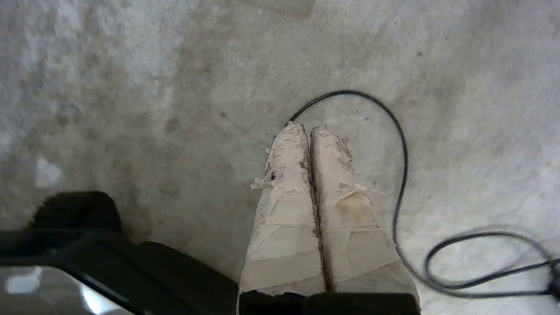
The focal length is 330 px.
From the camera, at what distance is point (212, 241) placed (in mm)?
541

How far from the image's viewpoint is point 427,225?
20.25 inches

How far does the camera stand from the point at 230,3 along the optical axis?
46.4 centimetres

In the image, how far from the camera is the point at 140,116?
1.656 ft

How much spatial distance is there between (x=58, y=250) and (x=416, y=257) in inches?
19.18

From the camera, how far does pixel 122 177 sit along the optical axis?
52.7 cm

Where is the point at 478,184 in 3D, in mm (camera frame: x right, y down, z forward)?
(302, 42, 498)

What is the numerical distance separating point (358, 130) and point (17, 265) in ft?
1.390

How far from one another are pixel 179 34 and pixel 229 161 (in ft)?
0.655

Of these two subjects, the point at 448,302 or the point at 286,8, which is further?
the point at 448,302

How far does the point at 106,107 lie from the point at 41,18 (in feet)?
0.515

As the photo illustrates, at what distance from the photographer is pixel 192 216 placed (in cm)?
53.4

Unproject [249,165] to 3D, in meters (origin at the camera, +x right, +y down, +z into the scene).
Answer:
(-0.048, 0.013, 0.511)

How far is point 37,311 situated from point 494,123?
593 mm

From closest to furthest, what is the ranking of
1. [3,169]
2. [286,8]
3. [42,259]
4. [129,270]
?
[42,259] < [129,270] < [286,8] < [3,169]

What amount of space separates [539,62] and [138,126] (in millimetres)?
594

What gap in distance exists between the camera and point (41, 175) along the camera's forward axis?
20.99 inches

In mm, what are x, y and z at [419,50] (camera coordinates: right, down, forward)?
(197, -151, 463)

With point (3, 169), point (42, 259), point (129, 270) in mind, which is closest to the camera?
point (42, 259)

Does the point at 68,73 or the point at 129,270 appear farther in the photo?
the point at 68,73

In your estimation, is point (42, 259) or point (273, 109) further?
point (273, 109)

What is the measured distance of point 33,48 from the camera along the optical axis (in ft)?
1.609

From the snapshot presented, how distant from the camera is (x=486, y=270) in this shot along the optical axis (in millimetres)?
529
